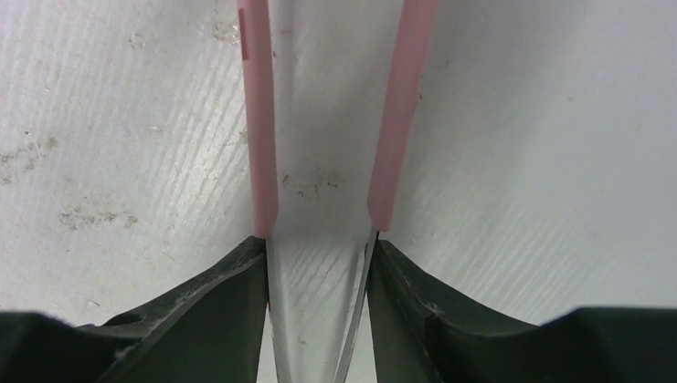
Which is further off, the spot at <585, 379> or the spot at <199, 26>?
The spot at <199, 26>.
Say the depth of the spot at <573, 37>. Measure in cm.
Around 13.1 centimetres.
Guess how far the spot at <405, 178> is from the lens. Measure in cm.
Around 14.5 centimetres.
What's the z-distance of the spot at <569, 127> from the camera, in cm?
Around 14.1 centimetres.
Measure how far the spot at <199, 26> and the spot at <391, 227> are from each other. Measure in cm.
Around 9.6 centimetres.
